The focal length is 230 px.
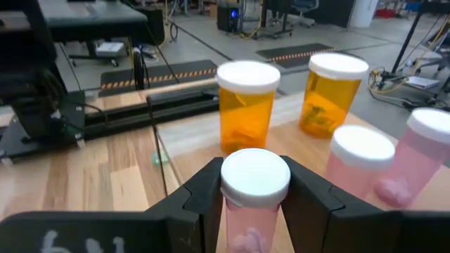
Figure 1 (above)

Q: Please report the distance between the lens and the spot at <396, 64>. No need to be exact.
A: About 2.7 m.
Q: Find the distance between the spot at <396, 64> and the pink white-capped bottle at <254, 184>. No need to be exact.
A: 3.4 m or so.
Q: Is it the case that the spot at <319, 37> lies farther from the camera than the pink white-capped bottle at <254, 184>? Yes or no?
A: yes
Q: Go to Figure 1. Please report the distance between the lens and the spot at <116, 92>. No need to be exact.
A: Approximately 2.3 m.
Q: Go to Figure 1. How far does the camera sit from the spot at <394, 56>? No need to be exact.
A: Looks like 3.6 m.
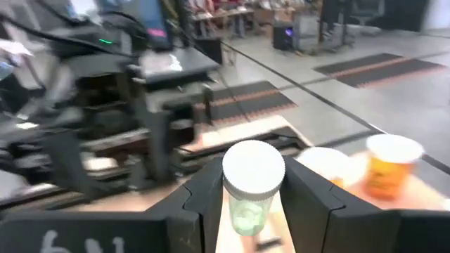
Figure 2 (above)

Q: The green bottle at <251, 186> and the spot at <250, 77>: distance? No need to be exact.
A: Best guess: 3.6 m.
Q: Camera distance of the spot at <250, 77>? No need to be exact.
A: Somewhere near 3.6 m.
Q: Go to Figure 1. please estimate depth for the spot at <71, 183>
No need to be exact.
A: Estimated at 0.3 m.
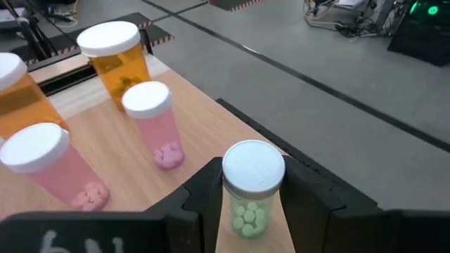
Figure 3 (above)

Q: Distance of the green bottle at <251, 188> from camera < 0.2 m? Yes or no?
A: yes
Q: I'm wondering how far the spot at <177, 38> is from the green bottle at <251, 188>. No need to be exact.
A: Estimated: 2.6 m.
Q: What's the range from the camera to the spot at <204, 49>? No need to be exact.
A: Maybe 2.3 m.
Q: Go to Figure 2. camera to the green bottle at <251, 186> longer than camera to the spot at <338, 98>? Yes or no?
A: no
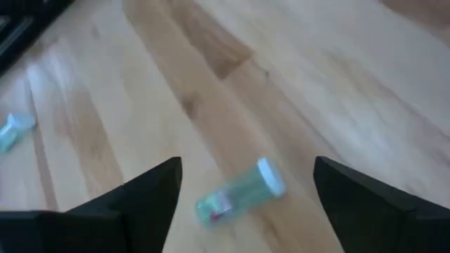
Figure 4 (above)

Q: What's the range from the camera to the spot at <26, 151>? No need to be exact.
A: It's 0.3 m away.
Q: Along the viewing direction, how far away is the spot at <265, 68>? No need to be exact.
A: About 0.2 m.
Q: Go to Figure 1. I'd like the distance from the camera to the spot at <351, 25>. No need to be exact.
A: Maybe 4.9 m.
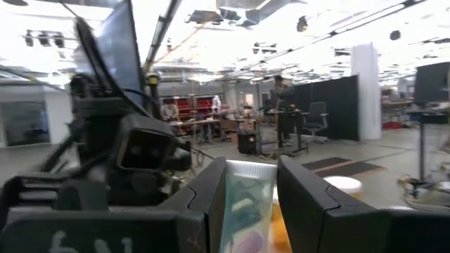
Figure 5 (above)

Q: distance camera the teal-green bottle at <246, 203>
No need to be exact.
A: The depth is 0.1 m.
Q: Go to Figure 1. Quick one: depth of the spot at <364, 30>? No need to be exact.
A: Approximately 4.9 m.
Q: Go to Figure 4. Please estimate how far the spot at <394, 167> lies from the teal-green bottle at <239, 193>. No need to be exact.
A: Roughly 0.1 m in a straight line.
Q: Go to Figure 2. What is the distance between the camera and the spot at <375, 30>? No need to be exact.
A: About 4.8 m.
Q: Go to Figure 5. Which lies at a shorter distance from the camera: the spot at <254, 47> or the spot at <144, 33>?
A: Closer: the spot at <144, 33>
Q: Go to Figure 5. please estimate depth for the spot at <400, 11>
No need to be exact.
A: I'd say 3.8 m.
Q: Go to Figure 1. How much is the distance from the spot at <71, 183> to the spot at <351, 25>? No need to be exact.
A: Around 5.9 m.
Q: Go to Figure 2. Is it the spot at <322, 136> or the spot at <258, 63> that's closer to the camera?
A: The spot at <322, 136>, it seems.
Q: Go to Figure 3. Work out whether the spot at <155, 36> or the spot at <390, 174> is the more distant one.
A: the spot at <155, 36>
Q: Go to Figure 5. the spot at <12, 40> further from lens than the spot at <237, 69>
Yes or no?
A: no
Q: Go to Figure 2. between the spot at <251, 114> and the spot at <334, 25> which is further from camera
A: My answer is the spot at <334, 25>.
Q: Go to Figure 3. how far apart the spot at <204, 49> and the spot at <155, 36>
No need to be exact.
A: It's about 0.6 m.
